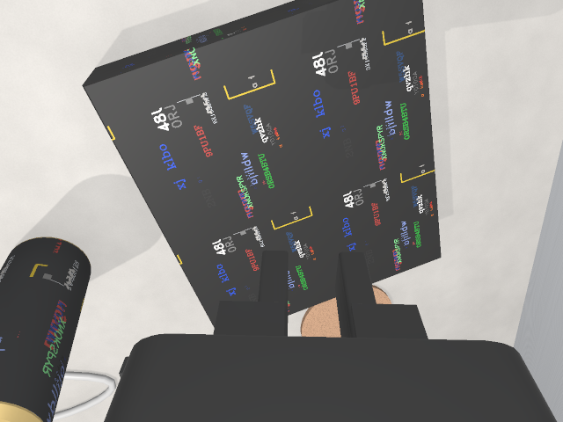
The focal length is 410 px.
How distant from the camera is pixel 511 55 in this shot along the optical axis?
0.963 ft

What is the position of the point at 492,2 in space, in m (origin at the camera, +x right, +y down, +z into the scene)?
(0.138, -0.137, 0.271)

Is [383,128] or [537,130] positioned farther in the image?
[537,130]

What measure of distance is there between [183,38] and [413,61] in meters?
0.132

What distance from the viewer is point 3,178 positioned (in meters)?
0.256

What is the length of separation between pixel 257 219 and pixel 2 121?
159 millimetres

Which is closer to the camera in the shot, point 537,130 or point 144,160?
point 144,160

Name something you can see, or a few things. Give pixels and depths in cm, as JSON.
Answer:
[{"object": "can", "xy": [39, 324], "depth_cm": 21.7}, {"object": "box", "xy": [282, 144], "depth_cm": 23.9}]

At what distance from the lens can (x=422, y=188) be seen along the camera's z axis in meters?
0.279

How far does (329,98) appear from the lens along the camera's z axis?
232 millimetres

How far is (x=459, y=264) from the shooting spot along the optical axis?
390 mm

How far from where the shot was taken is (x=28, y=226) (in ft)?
0.903

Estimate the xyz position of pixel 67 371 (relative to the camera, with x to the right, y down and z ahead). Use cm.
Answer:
(-17.9, 13.4, 34.4)

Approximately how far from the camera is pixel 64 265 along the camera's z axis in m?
0.263

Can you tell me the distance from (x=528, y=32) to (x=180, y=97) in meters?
0.245

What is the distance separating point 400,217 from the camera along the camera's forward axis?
287 mm

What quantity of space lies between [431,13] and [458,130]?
91mm

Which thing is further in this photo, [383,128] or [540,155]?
[540,155]
